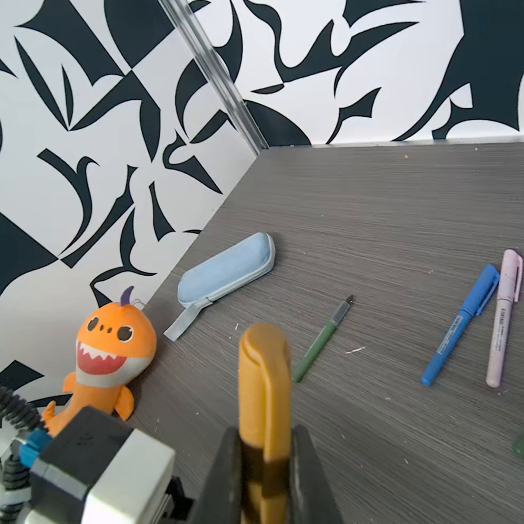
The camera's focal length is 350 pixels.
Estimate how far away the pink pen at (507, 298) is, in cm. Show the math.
Physical size ~ 13.6 cm
Edges: (494, 388), (515, 250)
Size in pixels = sqrt((515 - 494)**2 + (388 - 250)**2) = 140 px
Depth = focal length * physical size / size in pixels = 350 * 13.6 / 140 = 34.0 cm
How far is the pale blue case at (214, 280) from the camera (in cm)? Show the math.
Physical size ~ 6.8 cm
Edges: (201, 263), (225, 295)
Size in pixels = sqrt((225 - 201)**2 + (295 - 263)**2) = 40 px
Depth = focal length * physical size / size in pixels = 350 * 6.8 / 40 = 59.5 cm
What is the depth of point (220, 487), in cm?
7.2
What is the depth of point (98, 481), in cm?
12.9
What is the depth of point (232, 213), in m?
0.75
